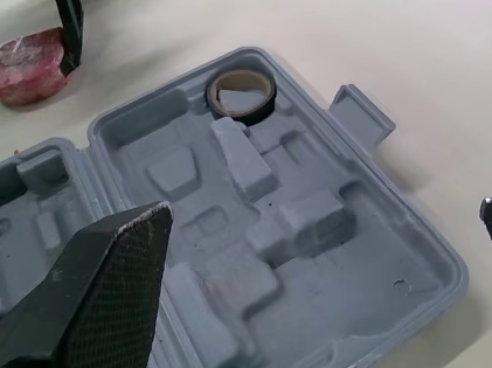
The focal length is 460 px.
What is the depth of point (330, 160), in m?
0.241
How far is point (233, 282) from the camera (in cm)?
21.0
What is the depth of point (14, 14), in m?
0.382
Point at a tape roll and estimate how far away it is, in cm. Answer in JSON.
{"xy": [236, 81], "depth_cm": 28.8}
